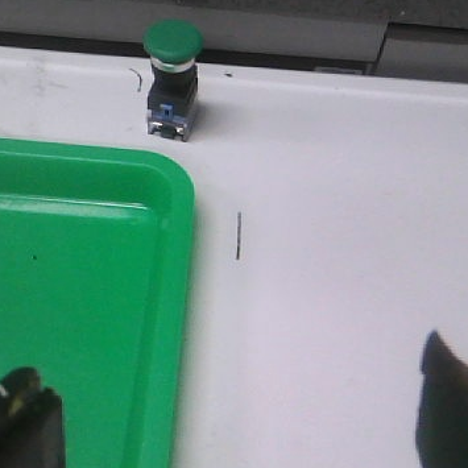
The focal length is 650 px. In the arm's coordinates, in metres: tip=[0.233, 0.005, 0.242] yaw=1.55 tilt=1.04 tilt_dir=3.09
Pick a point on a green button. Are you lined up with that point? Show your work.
Green button: at (172, 78)
Spot straight below the gripper: below the picture
Offset right in the picture ≈ -0.031 m
Offset up in the picture ≈ 0.296 m
Picture right, in the arm's axes = (cos(yaw), sin(yaw)) = (cos(1.55), sin(1.55)) = (0.021, 1.000)
Picture up, in the arm's axes = (-sin(yaw), cos(yaw)) = (-1.000, 0.021)
Move = offset right × picture right + offset up × picture up = -0.031 × (0.021, 1.000) + 0.296 × (-1.000, 0.021) = (-0.297, -0.025) m
Target = tip + move = (0.233, 0.005) + (-0.297, -0.025) = (-0.064, -0.020) m
Length of the move = √((-0.297)² + (-0.025)²) = 0.298 m
Lined up (within 0.02 m)? 0.298 ≥ 0.02, so no
